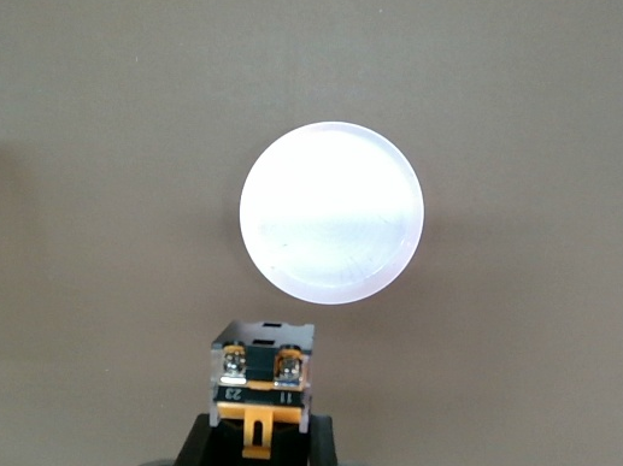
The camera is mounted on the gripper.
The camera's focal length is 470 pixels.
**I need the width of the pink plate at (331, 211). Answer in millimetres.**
184 millimetres.

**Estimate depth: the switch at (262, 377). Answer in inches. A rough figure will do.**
5 inches.

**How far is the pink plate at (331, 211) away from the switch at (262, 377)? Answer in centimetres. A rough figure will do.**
36 centimetres.

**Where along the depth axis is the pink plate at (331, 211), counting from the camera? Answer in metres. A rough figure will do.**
0.48 metres.

